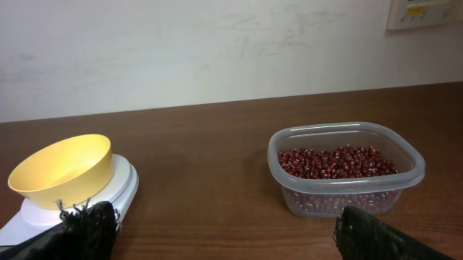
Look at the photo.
(1) Of two statements, 'the pale yellow bowl at (71, 159) is left of the centre' and 'the pale yellow bowl at (71, 159) is right of the centre', which is false, the first or the second?
Solution: the second
(2) With the gripper at the image centre, which of its sides is more likely to bump the pale yellow bowl at (71, 159), right or left?
Solution: left
(3) Was the camera aimed too far left to have the white scale at (34, 219) centred?
Solution: no
(4) Which half of the photo could you skip when looking for the part of the white scale at (34, 219), left or right?
Solution: right
